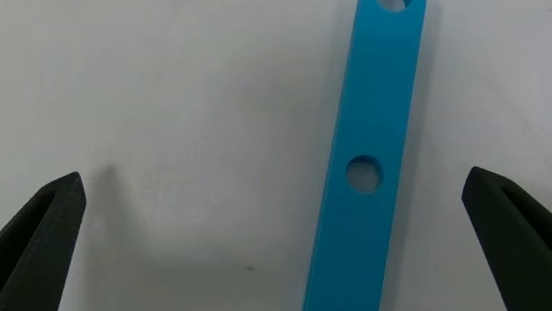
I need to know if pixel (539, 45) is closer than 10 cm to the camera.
No
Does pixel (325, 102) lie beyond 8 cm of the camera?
Yes
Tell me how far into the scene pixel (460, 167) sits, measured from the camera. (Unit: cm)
14.3 cm
